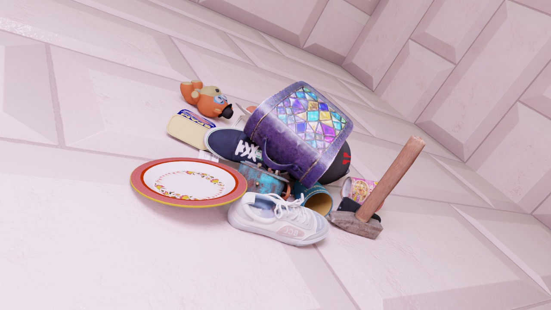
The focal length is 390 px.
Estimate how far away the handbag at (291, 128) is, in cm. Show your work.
Opposite edges: (292, 83), (347, 167)
Real size across the view ≈ 23.4 cm
Apparent size = √((347 - 292)² + (167 - 83)²) = 100 px
Distance = focal length · real size / apparent size = 390 · 23.4 / 100 = 91.3 cm
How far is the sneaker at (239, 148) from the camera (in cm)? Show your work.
Opposite edges: (203, 138), (262, 150)
Real size across the view ≈ 14.8 cm
Apparent size = √((262 - 203)² + (150 - 138)²) = 60 px
Distance = focal length · real size / apparent size = 390 · 14.8 / 60 = 96.2 cm
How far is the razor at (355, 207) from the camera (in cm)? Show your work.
Opposite edges: (337, 207), (381, 219)
Real size across the view ≈ 12.7 cm
Apparent size = √((381 - 337)² + (219 - 207)²) = 46 px
Distance = focal length · real size / apparent size = 390 · 12.7 / 46 = 107.7 cm
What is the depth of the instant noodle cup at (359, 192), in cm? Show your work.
Opposite edges: (342, 184), (384, 201)
Real size across the view ≈ 13.6 cm
Apparent size = √((384 - 342)² + (201 - 184)²) = 45 px
Distance = focal length · real size / apparent size = 390 · 13.6 / 45 = 117.9 cm
